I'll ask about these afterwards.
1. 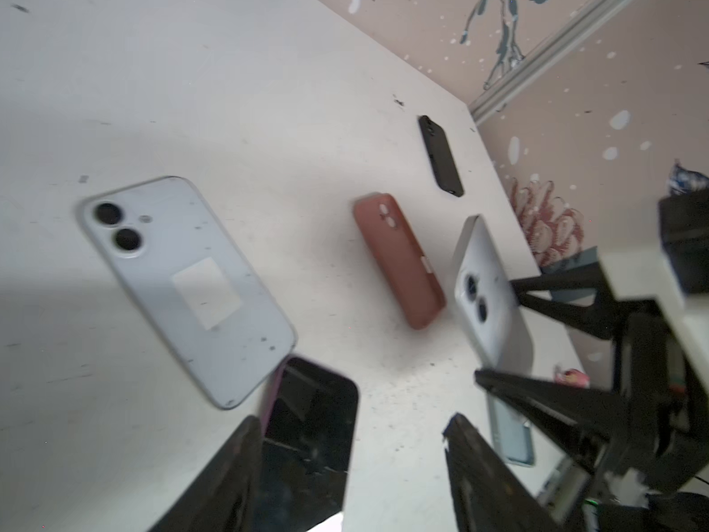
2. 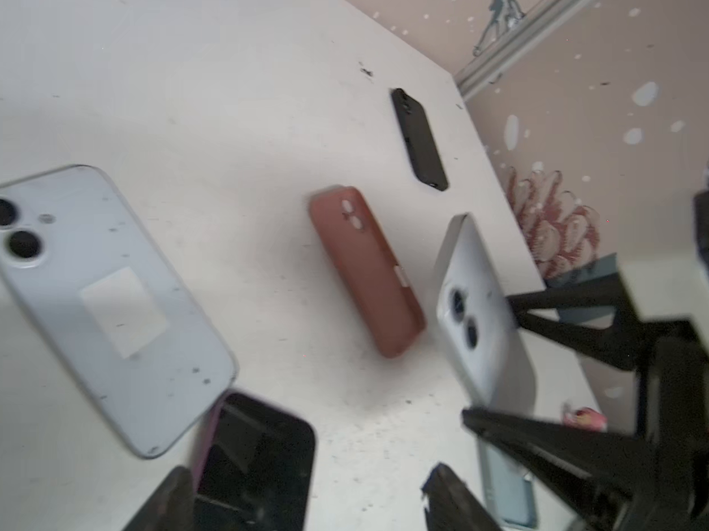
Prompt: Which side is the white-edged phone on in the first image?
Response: left

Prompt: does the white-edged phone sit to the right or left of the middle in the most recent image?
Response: left

